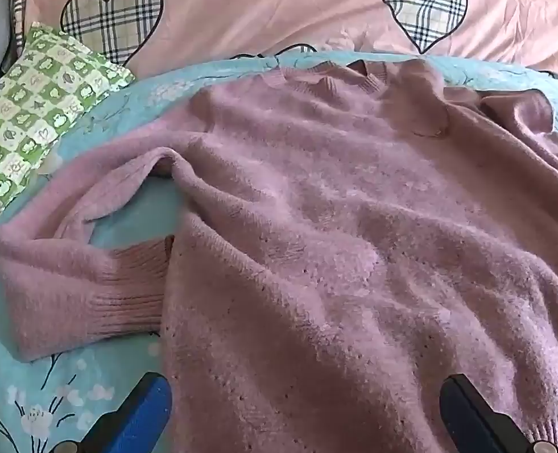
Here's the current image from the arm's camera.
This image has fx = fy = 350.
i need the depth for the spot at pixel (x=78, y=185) I'd estimate 35.5 cm.
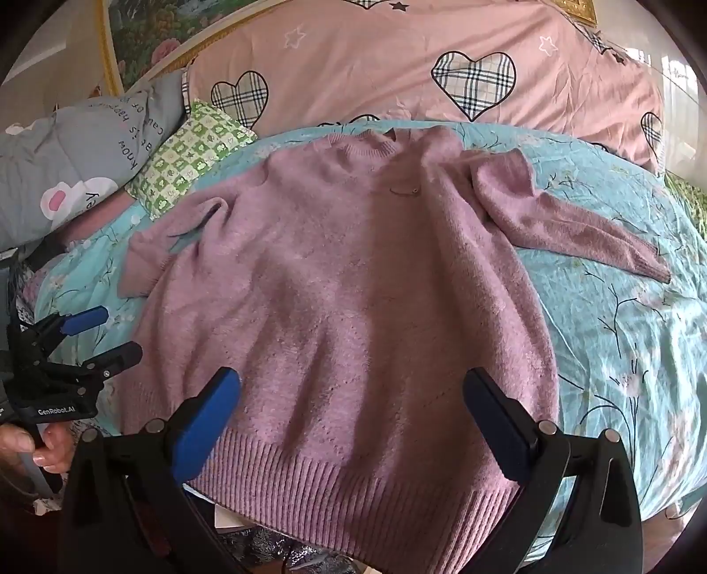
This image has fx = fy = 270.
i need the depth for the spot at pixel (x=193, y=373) I'd estimate 17.7 cm.
